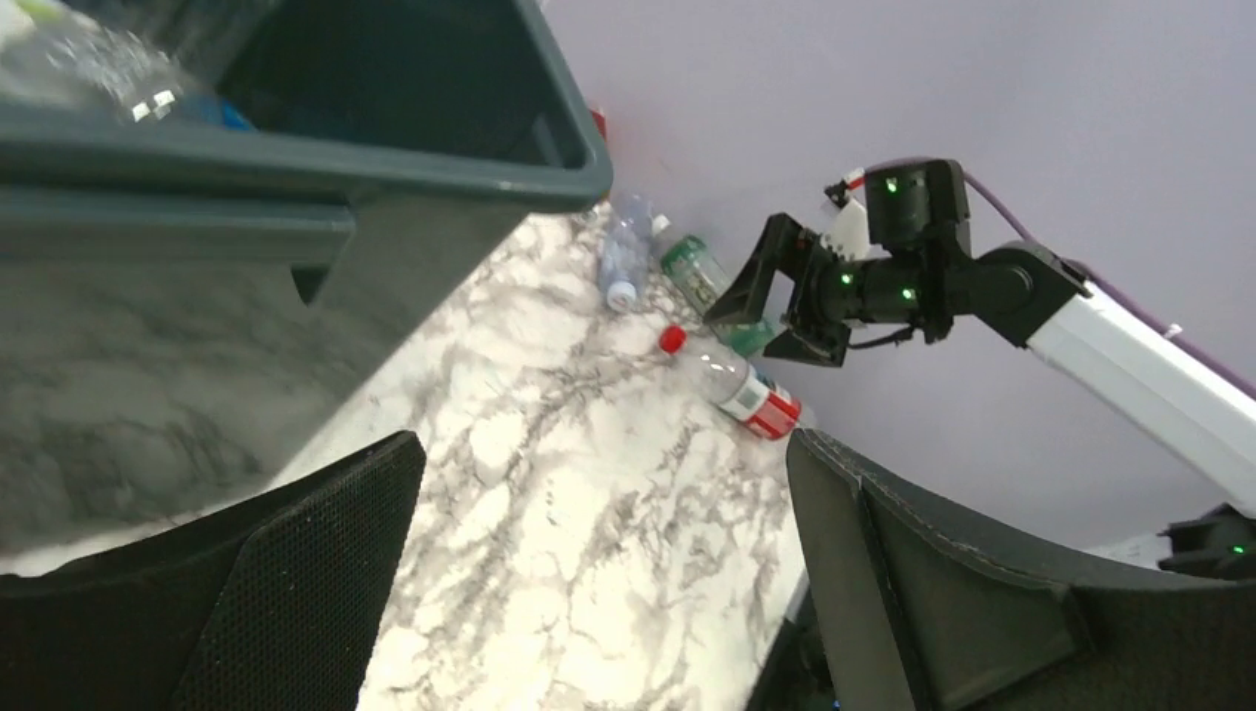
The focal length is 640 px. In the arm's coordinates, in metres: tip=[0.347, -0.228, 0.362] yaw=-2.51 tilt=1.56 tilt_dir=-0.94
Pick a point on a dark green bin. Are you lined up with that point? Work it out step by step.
Dark green bin: pixel (296, 154)
Going straight down, the gripper lands at: (250, 704)
Error right in the picture: about -0.082 m, after correcting for the viewing angle (in raw pixels, the point is right of the landing spot)
Error up in the picture: about 0.046 m
Picture right, in the arm's axes = (cos(yaw), sin(yaw)) = (cos(-2.51), sin(-2.51)) = (-0.807, -0.590)
Picture up, in the arm's axes = (-sin(yaw), cos(yaw)) = (0.590, -0.807)
Move = error right * picture right + error up * picture up = -0.082 * (-0.807, -0.590) + 0.046 * (0.590, -0.807) = (0.093, 0.011) m
Target = tip + move = (0.347, -0.228) + (0.093, 0.011) = (0.440, -0.217) m
Distance to move = sqrt(0.093^2 + 0.011^2) = 0.094 m
Lined up (within 0.02 m)? 0.094 >= 0.02, so no
